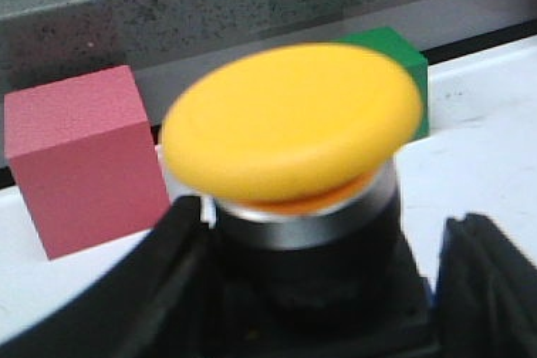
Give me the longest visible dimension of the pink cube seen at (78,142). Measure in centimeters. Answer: Best guess, 8.1 cm.
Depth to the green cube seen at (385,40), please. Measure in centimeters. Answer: Approximately 38.4 cm.
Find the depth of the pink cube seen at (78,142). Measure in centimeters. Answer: I'd estimate 30.1 cm.
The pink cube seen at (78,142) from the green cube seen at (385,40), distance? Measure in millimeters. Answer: About 168 mm.
